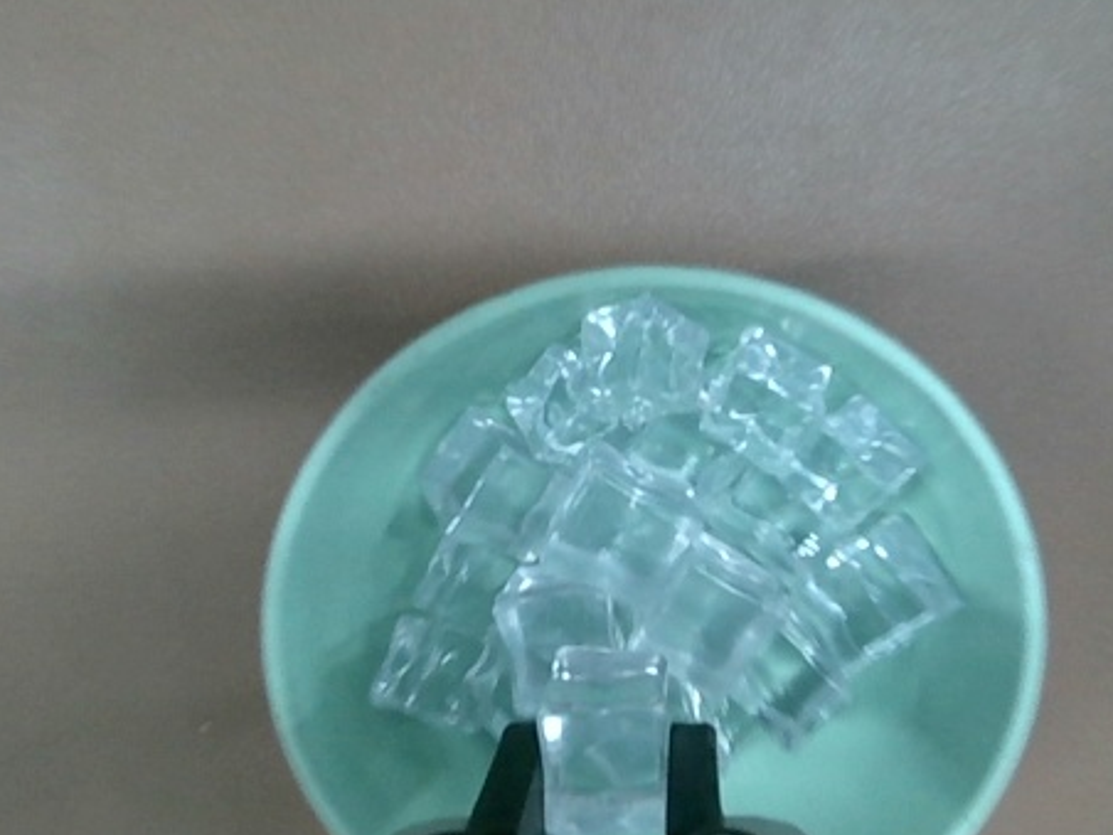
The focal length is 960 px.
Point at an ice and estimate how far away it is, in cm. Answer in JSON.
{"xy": [602, 715], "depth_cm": 16.2}
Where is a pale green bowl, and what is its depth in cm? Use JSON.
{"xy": [907, 769], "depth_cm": 18.3}
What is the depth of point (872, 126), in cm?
19.4
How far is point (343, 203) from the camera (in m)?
0.197
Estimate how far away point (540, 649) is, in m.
0.176
